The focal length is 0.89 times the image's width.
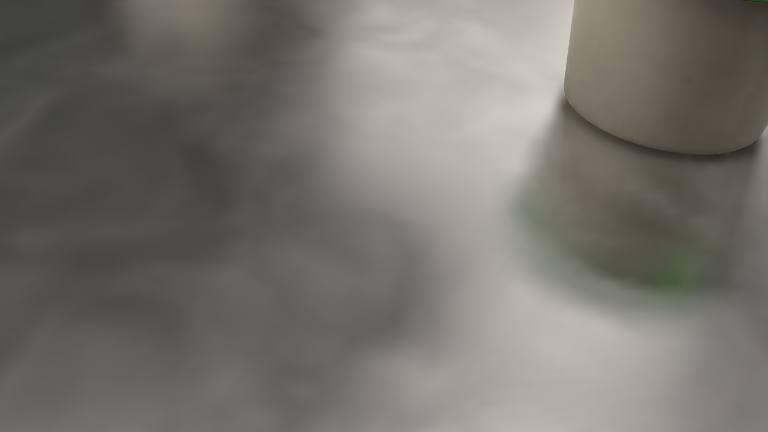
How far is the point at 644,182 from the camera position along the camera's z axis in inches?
9.95

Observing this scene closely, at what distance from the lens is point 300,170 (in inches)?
9.78

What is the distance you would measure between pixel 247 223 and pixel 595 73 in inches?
5.79

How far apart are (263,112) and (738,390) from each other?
19.4 centimetres

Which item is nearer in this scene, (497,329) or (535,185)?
(497,329)

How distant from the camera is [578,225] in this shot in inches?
9.10

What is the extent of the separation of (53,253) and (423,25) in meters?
0.217

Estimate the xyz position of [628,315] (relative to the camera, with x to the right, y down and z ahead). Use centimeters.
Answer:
(7.1, 2.9, 20.0)

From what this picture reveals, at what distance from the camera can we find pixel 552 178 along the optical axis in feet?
0.826

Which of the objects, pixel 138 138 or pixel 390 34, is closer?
pixel 138 138

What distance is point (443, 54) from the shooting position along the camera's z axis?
12.88 inches

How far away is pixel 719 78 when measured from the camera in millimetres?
242

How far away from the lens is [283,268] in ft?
0.684

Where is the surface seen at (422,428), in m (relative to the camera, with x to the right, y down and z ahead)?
(0.009, 0.052, 0.167)

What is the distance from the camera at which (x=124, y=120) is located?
0.882 ft

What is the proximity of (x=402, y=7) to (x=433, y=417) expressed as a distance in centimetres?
25.7

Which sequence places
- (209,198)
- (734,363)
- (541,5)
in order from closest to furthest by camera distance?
(734,363)
(209,198)
(541,5)

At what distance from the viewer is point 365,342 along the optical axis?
0.187 metres

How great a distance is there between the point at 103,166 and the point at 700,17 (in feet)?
0.696

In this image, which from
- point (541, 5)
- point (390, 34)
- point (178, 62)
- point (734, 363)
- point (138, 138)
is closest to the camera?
point (734, 363)

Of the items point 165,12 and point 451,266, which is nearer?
point 451,266

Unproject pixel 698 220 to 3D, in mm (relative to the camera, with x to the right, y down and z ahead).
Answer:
(108, 2, 236)

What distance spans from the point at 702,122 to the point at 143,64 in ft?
0.766
